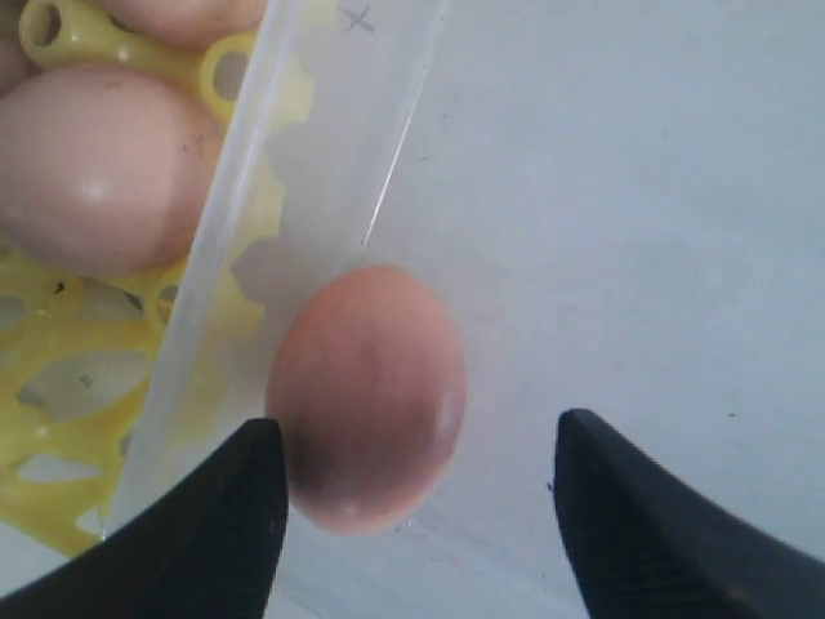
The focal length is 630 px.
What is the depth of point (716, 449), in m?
0.145
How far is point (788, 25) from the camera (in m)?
0.137
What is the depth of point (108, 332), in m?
0.174
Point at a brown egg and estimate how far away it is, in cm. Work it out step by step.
Position in the image: (178, 22)
Edge pixels: (124, 24), (257, 24)
Apparent size = 257 - 124 = 133 px
Physical size: about 2.7 cm
Depth = focal length * physical size / apparent size = 630 * 2.7 / 133 = 12.8 cm
